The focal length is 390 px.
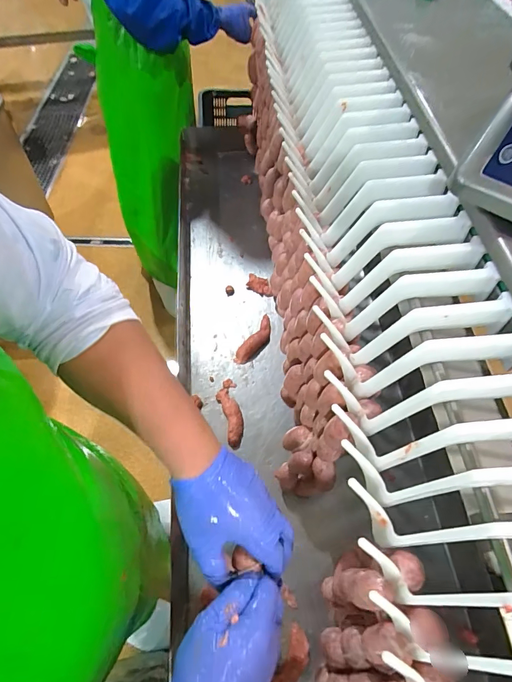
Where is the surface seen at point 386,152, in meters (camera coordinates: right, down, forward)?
(0.173, -0.250, 0.510)

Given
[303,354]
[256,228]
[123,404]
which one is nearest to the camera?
[123,404]

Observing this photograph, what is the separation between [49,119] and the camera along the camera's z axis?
85.74 inches

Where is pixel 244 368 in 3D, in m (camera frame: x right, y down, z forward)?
(-0.022, 0.054, 0.752)

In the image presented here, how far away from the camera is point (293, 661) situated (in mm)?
515

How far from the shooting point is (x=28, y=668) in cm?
23.4

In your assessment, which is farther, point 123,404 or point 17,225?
point 123,404

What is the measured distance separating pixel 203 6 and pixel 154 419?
3.165ft

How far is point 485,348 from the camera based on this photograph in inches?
13.87

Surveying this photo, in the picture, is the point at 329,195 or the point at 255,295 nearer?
the point at 329,195

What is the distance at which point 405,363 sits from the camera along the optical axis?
1.236 ft

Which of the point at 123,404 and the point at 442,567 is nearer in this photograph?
the point at 123,404

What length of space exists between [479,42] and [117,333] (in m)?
0.774

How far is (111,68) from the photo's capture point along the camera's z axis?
970 millimetres

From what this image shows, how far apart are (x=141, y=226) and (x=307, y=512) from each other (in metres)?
1.090

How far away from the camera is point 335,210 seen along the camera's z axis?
0.533 m

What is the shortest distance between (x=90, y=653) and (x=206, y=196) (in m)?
1.002

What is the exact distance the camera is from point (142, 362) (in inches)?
14.28

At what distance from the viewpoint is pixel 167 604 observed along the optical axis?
1052 millimetres

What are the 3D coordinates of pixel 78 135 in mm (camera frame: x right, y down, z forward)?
(-1033, -1197, 2243)

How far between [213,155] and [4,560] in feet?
3.589

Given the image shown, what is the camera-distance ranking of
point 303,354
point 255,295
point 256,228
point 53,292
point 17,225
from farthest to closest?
point 256,228
point 255,295
point 303,354
point 53,292
point 17,225

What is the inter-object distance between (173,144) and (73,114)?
160.5cm
